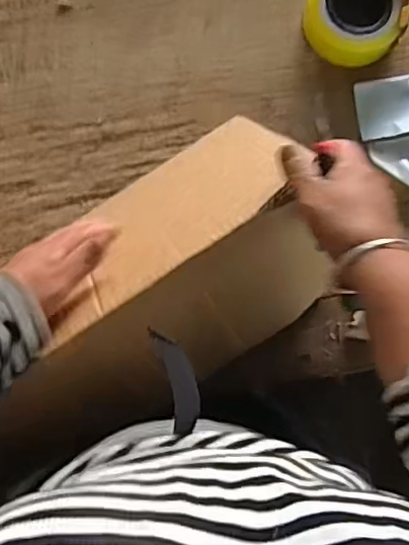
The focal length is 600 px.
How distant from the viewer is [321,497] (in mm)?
246

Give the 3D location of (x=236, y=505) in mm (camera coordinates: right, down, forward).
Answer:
(13, 91, 242)

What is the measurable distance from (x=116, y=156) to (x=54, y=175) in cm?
7.4

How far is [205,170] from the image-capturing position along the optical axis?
57.0 centimetres

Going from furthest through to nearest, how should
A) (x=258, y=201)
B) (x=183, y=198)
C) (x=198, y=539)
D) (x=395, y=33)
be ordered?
(x=395, y=33) > (x=183, y=198) > (x=258, y=201) > (x=198, y=539)

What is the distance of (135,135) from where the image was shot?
67.2 centimetres

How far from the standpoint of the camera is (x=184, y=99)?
0.67m

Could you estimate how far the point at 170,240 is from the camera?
50.5 cm

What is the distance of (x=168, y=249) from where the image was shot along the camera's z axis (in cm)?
49.8

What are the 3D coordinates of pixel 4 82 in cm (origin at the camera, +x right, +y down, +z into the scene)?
(-22.9, -21.8, 67.0)

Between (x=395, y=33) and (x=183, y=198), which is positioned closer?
(x=183, y=198)

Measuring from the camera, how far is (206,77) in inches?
26.14

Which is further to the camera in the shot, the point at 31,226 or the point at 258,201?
the point at 31,226

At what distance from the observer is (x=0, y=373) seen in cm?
46.0

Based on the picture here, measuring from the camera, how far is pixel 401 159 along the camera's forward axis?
0.66 m

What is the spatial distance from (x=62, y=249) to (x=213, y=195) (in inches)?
5.41

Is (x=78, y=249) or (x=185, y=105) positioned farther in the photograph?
(x=185, y=105)

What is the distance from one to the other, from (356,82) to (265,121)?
0.12 metres

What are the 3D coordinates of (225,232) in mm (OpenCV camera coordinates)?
(17, -33, 480)

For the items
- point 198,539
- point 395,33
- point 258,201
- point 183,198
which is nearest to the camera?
point 198,539

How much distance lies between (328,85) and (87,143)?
0.28m

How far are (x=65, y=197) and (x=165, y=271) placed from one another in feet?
0.80

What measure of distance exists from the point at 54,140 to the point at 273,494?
1.733ft
